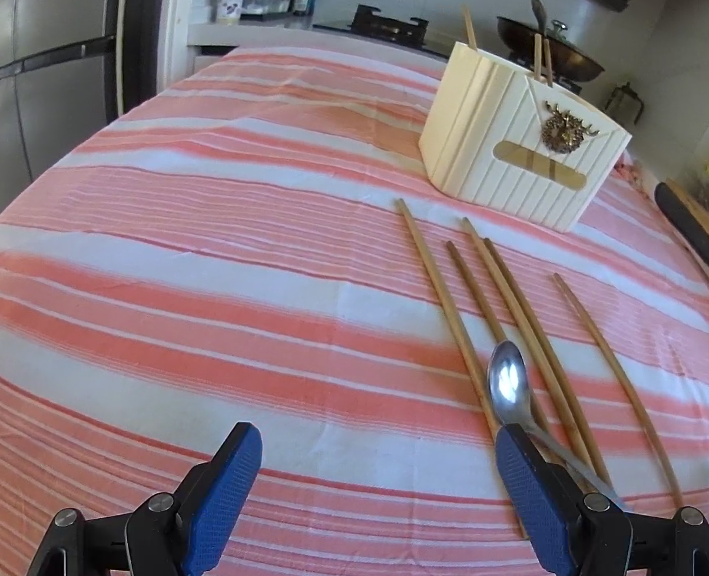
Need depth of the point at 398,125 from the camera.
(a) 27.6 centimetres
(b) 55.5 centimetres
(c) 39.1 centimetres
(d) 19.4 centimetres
c
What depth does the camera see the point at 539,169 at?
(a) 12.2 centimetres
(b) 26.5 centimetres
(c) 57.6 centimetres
b
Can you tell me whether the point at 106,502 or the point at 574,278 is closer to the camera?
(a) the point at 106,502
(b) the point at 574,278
a
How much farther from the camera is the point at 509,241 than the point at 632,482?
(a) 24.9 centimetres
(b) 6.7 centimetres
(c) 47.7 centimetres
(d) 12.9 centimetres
d
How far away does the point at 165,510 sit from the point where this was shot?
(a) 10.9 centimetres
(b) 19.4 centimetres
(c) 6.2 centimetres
c
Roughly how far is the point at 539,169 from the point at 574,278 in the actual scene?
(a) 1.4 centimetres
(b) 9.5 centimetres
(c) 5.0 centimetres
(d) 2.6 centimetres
b
